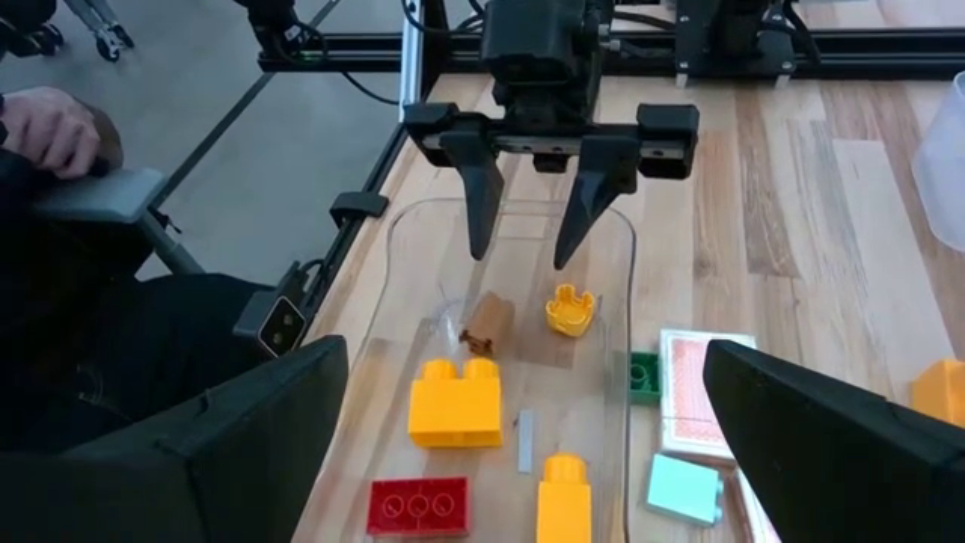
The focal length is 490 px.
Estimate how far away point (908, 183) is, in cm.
44.8
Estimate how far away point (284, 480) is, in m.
0.080
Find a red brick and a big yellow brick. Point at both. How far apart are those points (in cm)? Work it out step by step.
Red brick: at (418, 506), depth ≈ 30.9 cm
Big yellow brick: at (454, 404), depth ≈ 33.7 cm
Difference in the image plane ≈ 6.1 cm
Depth difference = 33.7 − 30.9 = 2.8 cm
Distance = √(difference in the image plane² + depth difference²) = √(6.1² + 2.8²) = 6.7 cm
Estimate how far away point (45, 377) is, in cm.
61.3
